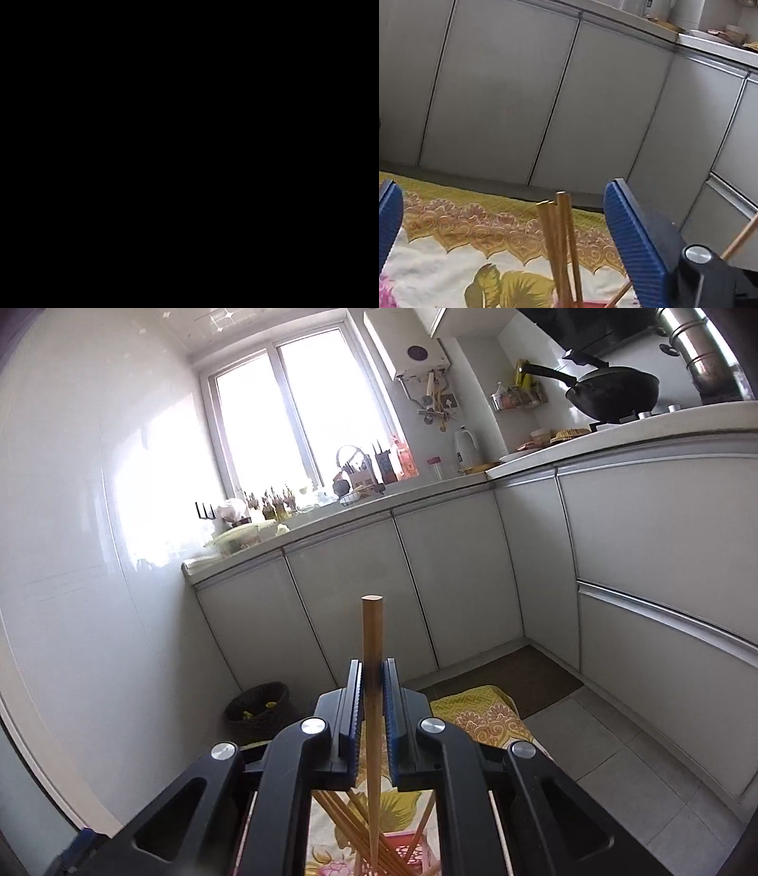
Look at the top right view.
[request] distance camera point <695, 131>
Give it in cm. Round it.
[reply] Approximately 110cm.
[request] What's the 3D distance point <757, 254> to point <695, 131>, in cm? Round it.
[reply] It comes to 46cm.
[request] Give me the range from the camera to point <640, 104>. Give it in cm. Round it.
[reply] Depth: 129cm.
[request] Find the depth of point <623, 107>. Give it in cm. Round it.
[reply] Roughly 127cm.
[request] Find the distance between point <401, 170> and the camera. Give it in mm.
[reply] Around 1085mm.
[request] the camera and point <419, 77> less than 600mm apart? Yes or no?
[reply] No.
